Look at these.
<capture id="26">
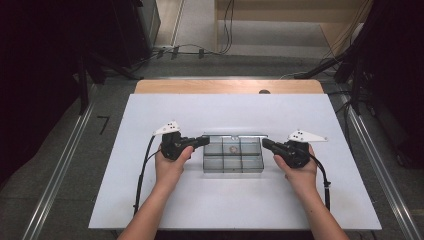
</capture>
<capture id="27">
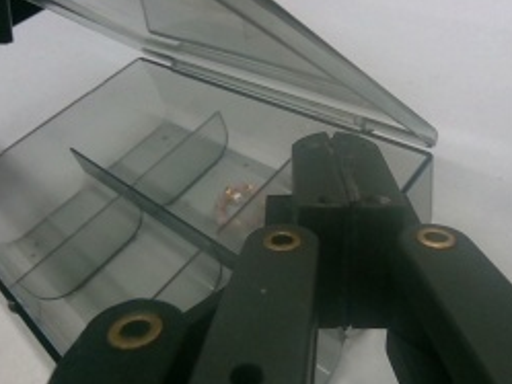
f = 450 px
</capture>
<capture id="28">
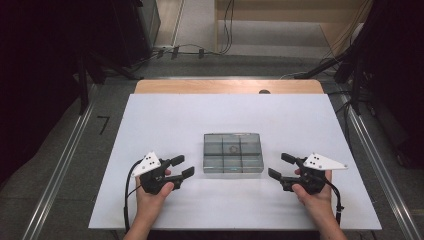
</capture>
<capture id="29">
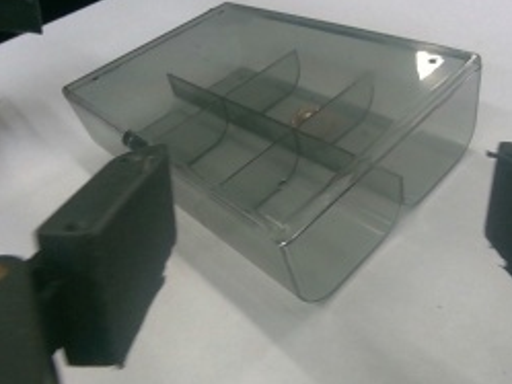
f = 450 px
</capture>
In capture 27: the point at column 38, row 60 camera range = 409 mm
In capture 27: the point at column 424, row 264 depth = 64 mm
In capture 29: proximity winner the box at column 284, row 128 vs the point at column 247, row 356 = the point at column 247, row 356
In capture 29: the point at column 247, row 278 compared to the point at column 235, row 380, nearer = the point at column 235, row 380
